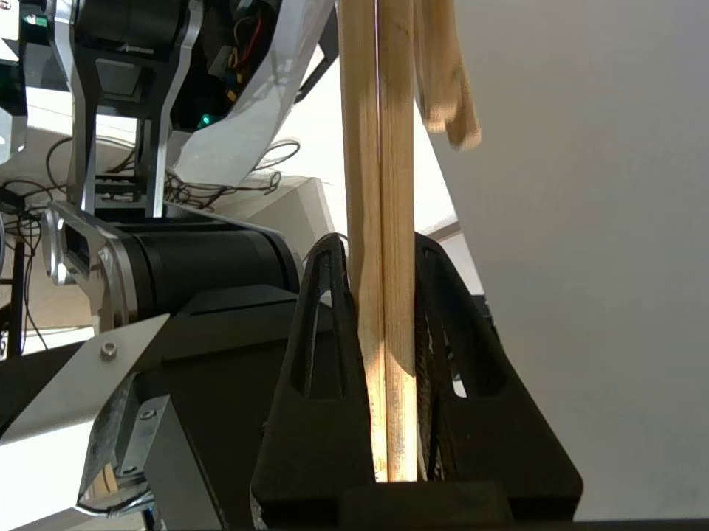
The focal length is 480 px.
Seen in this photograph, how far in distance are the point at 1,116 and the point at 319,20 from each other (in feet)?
1.413

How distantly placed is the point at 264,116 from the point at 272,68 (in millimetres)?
96

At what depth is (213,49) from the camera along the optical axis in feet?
2.308

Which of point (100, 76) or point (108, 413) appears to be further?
point (100, 76)

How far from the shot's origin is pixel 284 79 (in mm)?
695

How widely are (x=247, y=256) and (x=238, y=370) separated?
132 millimetres

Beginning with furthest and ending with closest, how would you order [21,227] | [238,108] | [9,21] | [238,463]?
[21,227], [238,108], [9,21], [238,463]

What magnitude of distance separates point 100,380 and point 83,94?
44.2 centimetres

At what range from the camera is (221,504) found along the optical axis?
0.263 meters

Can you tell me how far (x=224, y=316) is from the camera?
1.151ft

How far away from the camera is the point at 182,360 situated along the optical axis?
31.1cm

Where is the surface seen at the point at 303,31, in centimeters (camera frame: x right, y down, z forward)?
(-7.0, -31.5, 63.9)

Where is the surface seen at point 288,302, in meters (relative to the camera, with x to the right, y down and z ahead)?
(-0.053, 0.030, 0.369)

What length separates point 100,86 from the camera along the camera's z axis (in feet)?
1.920

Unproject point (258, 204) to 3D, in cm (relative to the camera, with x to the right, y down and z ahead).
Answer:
(-31.4, -19.5, 153.1)

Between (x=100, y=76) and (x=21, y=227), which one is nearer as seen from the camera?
(x=100, y=76)

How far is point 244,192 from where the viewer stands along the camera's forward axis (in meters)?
1.445

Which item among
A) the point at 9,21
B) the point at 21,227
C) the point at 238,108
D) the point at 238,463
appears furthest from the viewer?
the point at 21,227

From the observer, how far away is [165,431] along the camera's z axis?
306 millimetres

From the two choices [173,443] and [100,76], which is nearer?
[173,443]

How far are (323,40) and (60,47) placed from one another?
354 mm

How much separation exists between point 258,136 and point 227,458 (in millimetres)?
617

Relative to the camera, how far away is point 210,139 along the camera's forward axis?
76.2 centimetres
